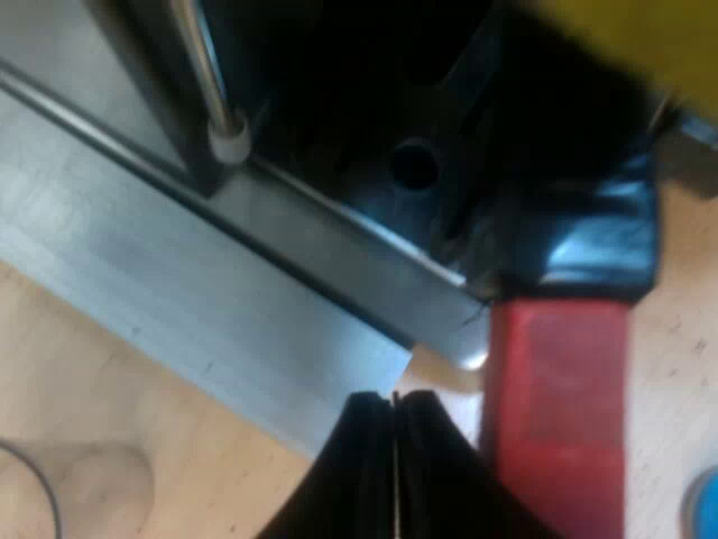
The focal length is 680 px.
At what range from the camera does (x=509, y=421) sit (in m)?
0.104

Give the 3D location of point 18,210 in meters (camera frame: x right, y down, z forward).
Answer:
(-0.127, -0.028, 0.249)

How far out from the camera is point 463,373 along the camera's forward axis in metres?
0.296

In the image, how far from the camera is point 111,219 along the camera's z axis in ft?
0.818

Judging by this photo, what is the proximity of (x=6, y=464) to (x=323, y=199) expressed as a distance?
17.3 cm

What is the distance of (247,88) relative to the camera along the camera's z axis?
0.232m

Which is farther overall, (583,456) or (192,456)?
(192,456)

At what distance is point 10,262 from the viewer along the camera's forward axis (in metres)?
0.246

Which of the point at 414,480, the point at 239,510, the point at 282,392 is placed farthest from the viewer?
the point at 239,510

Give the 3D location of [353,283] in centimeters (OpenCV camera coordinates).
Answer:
(-0.5, -0.1, 24.7)

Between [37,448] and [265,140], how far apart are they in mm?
159

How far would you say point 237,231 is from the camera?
251 millimetres

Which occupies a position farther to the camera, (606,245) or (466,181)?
(466,181)

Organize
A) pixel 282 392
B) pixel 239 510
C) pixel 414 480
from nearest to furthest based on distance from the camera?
1. pixel 414 480
2. pixel 282 392
3. pixel 239 510

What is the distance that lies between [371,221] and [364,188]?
1.3 centimetres

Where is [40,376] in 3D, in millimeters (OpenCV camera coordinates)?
(-137, 38, 288)

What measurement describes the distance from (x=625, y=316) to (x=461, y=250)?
0.141 metres

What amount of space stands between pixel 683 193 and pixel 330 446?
0.902 ft

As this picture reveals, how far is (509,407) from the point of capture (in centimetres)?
10.5

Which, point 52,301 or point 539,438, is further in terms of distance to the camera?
point 52,301

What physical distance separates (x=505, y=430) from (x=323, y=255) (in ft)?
0.500

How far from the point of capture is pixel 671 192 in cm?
31.6

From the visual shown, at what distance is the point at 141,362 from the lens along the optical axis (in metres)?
0.291
